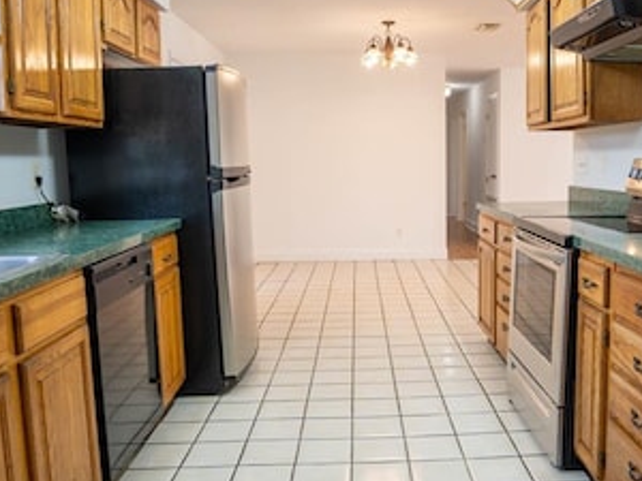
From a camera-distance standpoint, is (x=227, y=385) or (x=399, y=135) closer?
(x=227, y=385)

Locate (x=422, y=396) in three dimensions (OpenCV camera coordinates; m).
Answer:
(0.52, 0.77, 2.85)

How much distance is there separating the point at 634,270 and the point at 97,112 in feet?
7.68

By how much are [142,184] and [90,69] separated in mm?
566

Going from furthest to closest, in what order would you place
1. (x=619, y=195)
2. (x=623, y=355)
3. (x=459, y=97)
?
(x=459, y=97)
(x=619, y=195)
(x=623, y=355)

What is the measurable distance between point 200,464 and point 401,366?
1303mm

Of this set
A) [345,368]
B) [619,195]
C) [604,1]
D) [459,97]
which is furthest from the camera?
[459,97]

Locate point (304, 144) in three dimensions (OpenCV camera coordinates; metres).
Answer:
(-0.13, -1.09, 6.56)

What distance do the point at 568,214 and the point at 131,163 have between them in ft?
7.02

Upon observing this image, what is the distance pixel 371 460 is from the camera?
7.49ft

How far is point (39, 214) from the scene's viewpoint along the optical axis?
280cm

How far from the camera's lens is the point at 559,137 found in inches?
280

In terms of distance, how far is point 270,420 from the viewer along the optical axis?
8.90ft

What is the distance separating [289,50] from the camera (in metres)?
6.28

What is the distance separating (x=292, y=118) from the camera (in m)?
6.54

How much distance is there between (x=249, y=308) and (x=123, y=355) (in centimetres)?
108

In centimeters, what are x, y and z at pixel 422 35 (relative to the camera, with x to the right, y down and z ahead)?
(100, -197, 539)

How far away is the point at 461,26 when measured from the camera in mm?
5010

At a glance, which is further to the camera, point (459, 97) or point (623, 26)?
point (459, 97)

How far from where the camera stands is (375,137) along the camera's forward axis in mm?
6498

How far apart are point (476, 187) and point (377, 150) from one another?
9.62ft

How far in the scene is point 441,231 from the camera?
21.6 ft

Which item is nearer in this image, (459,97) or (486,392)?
(486,392)
